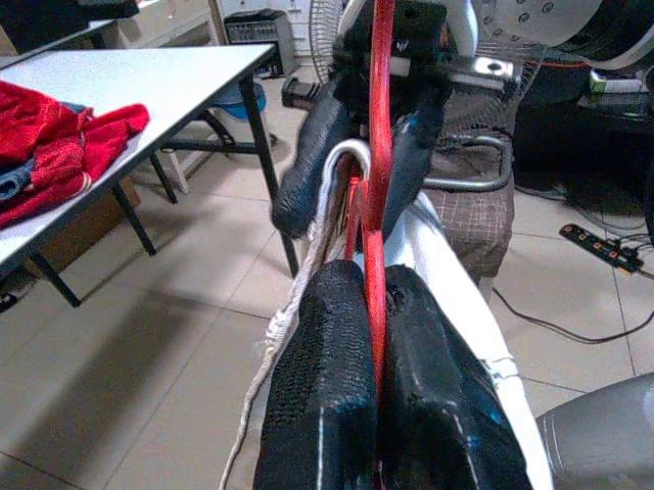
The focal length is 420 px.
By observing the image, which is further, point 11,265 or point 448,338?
point 11,265

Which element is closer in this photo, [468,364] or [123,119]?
[468,364]

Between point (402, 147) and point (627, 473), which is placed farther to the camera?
point (627, 473)

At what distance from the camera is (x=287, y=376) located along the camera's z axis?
0.063 metres

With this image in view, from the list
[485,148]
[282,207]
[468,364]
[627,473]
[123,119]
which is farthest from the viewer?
[485,148]

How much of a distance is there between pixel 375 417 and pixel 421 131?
108 millimetres

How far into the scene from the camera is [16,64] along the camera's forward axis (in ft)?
3.432

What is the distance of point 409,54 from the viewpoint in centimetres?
16.1

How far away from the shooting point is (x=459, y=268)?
170 mm

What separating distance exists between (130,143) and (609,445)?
2.250 feet

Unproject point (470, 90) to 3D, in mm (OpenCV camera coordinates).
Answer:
(53, -61, 164)

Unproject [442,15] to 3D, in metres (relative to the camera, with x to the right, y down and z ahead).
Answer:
(0.040, -0.086, 0.155)

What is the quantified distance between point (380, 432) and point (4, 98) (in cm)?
66.4

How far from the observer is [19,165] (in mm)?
511

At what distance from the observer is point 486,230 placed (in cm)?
84.0

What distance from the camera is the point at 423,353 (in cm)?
6.3

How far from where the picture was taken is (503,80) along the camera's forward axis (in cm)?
15.6

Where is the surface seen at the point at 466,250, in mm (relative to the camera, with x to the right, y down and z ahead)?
(275, 9, 871)

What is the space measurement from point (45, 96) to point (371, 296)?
0.668m

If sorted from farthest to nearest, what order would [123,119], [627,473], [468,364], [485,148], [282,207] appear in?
[485,148], [123,119], [627,473], [282,207], [468,364]

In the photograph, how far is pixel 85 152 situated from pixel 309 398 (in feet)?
2.163

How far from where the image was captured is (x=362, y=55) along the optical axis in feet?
0.527
